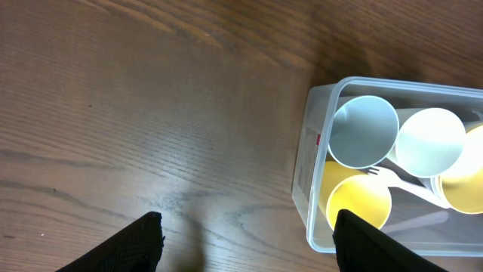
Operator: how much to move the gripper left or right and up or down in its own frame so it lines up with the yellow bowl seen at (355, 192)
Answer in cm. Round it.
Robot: right by 13 cm / down by 10 cm
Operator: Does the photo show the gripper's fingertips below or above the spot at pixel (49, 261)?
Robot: above
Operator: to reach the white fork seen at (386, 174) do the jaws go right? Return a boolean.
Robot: true
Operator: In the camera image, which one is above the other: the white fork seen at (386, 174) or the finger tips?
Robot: the white fork seen at (386, 174)
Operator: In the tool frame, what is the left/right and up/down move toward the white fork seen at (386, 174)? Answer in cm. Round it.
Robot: right by 21 cm / down by 14 cm
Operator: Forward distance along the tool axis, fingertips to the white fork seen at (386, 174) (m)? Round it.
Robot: 0.23 m
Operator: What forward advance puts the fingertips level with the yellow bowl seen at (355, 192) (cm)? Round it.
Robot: 15 cm
